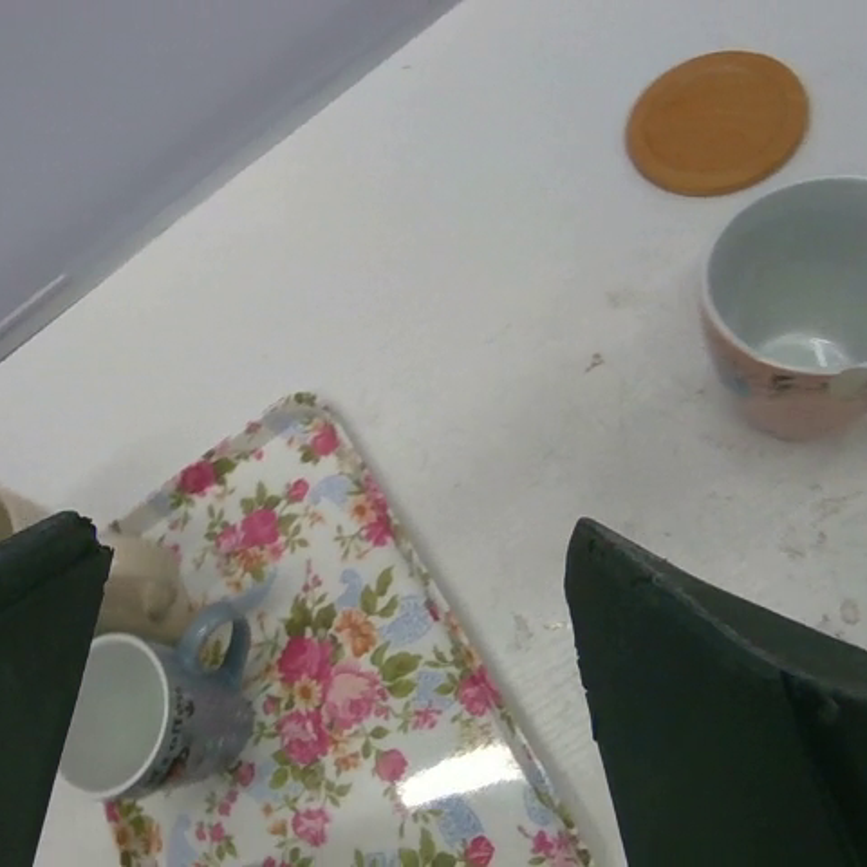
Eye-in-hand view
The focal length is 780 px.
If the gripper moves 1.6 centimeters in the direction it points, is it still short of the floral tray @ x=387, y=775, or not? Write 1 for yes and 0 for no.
1
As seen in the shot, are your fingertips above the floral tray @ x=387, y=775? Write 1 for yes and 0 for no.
1
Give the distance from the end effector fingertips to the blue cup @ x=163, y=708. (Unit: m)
0.218
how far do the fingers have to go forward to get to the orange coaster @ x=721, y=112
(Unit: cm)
32.2
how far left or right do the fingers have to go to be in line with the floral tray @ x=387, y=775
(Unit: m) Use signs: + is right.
0.021
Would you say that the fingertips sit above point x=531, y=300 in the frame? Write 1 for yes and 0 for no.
0
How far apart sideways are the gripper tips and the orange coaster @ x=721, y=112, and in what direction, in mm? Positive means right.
200
